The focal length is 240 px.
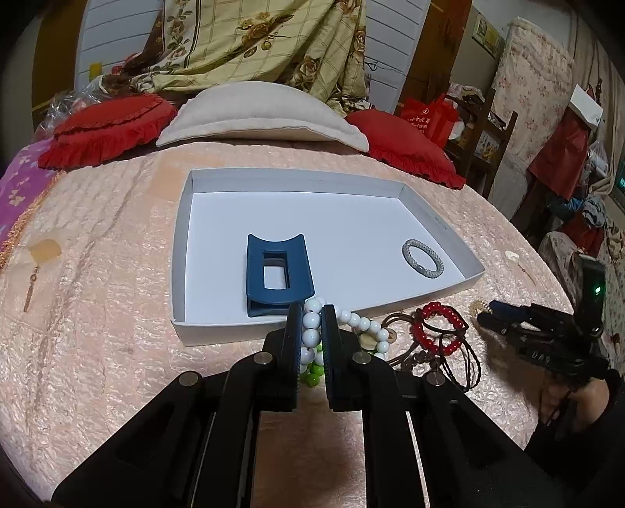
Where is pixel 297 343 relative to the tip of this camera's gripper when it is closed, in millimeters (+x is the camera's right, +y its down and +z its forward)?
(-4, -1, -41)

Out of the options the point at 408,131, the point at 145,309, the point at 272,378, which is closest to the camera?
the point at 272,378

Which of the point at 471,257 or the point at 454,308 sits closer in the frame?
the point at 454,308

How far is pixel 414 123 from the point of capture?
1120mm

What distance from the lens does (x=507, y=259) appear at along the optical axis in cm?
36.5

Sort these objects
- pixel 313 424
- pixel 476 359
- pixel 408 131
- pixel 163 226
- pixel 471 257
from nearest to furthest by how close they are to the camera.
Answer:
pixel 313 424, pixel 476 359, pixel 163 226, pixel 471 257, pixel 408 131

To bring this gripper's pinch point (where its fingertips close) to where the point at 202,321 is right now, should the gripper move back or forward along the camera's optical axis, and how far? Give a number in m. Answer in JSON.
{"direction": "forward", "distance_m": 0.033}

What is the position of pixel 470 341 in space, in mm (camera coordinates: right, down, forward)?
(173, 91, 205)

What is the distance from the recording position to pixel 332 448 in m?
0.118

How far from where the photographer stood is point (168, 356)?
0.451 ft

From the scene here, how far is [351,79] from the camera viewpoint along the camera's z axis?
2.870 feet

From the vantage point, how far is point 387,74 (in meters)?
1.015

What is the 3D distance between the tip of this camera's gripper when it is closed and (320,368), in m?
0.047

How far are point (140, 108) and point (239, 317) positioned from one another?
46.0 cm

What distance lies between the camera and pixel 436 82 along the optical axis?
1038 mm

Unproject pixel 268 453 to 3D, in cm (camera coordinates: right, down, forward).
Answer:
(-2.5, 12.0, 10.9)

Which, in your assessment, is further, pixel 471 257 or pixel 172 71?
pixel 172 71

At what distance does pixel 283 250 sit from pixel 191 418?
0.512 ft

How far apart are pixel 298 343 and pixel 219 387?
0.116ft

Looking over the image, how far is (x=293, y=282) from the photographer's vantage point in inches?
6.99

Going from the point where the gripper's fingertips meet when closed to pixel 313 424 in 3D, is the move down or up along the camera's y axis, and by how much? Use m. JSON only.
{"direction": "down", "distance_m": 0.075}

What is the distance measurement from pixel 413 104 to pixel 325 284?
1.441 meters

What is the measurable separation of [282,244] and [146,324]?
0.131 m

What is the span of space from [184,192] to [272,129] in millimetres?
261

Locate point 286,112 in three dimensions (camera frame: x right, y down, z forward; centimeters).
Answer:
(-4.5, -28.1, 41.1)

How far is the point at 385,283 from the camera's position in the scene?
23.8 cm

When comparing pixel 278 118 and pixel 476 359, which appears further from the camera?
pixel 278 118
